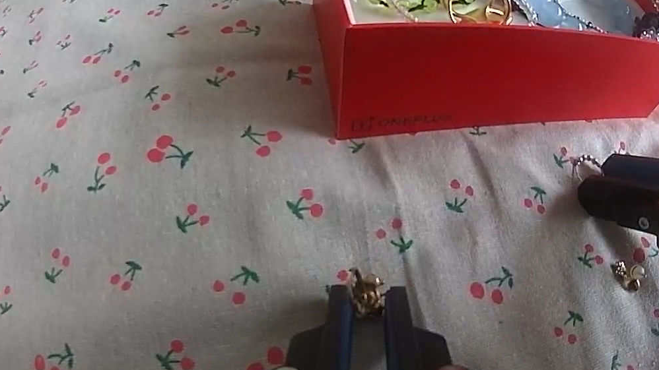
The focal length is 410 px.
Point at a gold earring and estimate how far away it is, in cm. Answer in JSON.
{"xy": [366, 291], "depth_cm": 12.6}
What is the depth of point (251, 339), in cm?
11.6
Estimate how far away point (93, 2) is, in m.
0.19
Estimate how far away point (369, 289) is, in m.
0.13
